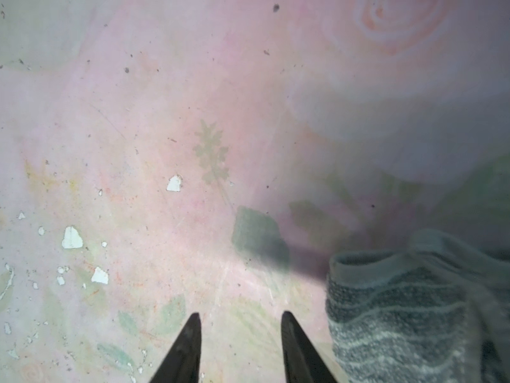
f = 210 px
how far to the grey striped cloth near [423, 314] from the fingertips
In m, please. 0.085 m
